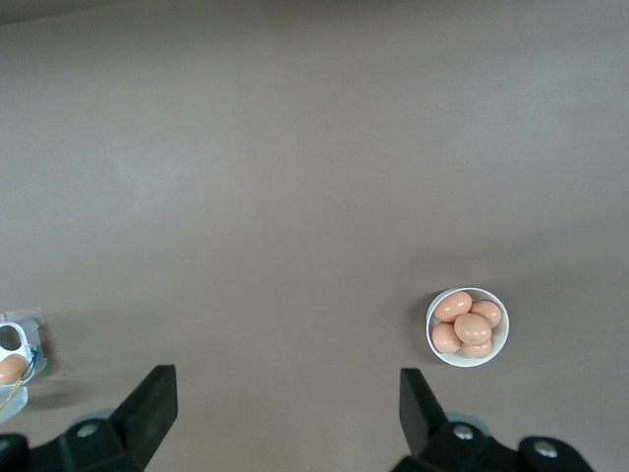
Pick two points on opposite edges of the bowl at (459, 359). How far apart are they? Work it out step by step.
Real span ~ 11.4 cm
Edges: (427, 327), (508, 327)
Apparent span = 508 - 427 = 81 px
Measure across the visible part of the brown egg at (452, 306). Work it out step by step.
Real span ~ 5.6 cm
Edges: (436, 316), (470, 296)
Apparent span = sqrt((470 - 436)**2 + (316 - 296)**2) = 39 px
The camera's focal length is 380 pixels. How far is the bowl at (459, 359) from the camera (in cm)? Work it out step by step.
Distance = focal length * real span / apparent span = 380 * 11.4 / 81 = 53.5 cm
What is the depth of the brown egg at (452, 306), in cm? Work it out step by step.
Distance = focal length * real span / apparent span = 380 * 5.6 / 39 = 54.6 cm
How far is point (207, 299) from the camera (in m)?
0.594
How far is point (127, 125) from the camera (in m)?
0.564
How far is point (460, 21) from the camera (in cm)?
53.4
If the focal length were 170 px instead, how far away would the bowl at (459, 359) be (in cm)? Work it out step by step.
Distance = focal length * real span / apparent span = 170 * 11.4 / 81 = 23.9 cm
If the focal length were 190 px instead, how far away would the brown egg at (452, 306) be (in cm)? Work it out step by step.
Distance = focal length * real span / apparent span = 190 * 5.6 / 39 = 27.3 cm
